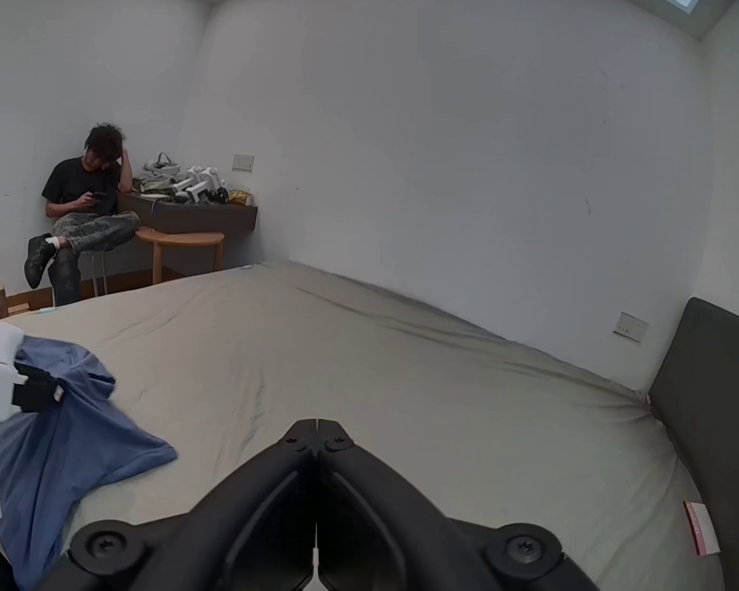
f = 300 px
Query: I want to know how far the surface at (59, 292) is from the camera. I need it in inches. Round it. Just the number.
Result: 32
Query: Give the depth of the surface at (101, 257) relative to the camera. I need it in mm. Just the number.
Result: 1410
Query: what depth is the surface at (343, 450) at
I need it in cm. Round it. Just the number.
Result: 9
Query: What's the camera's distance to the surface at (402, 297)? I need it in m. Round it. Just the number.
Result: 1.40
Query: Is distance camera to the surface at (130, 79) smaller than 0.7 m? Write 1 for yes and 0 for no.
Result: 0
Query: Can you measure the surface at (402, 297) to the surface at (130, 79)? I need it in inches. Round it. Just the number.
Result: 88
